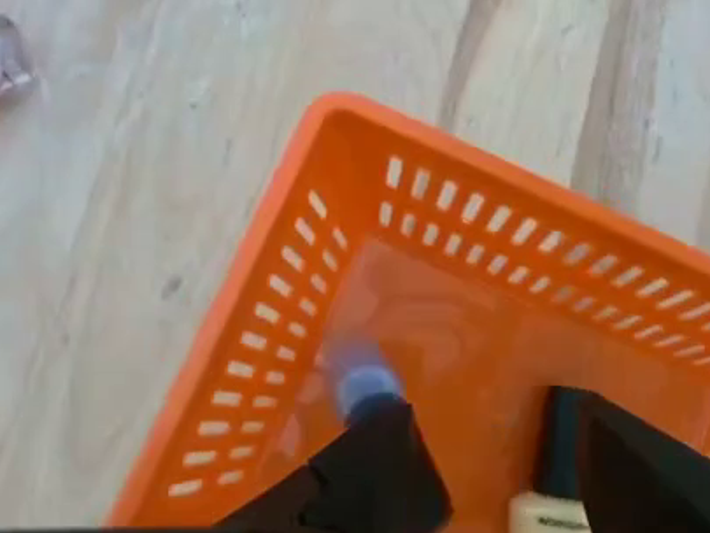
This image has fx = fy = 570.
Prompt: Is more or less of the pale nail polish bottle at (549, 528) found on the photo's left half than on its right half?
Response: Less

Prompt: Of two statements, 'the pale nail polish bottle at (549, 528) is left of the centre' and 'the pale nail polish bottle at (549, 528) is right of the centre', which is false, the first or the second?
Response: The first

